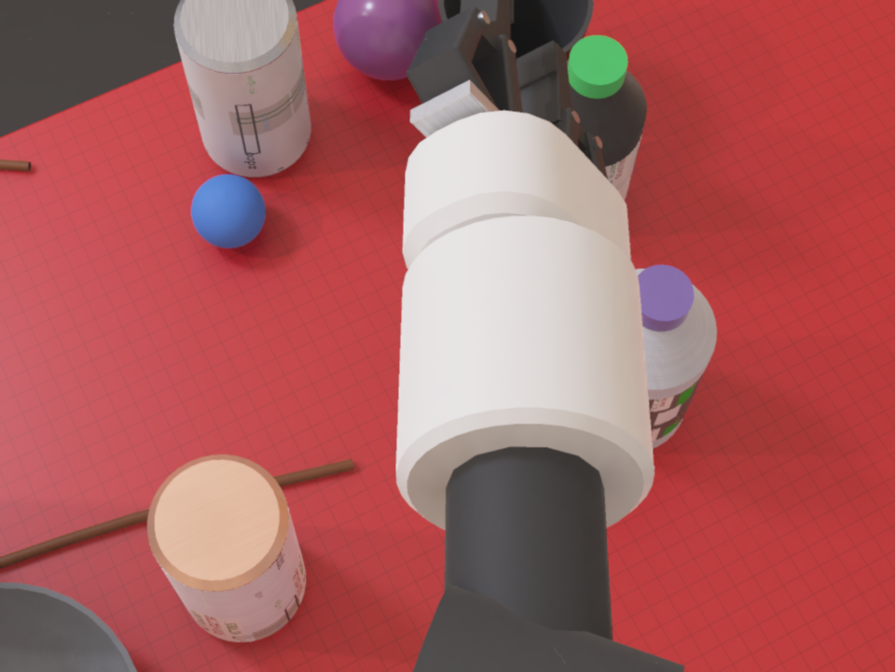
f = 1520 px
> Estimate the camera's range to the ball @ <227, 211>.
34 inches.
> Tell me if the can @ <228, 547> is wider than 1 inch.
Yes.
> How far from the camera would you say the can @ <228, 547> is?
28 inches.
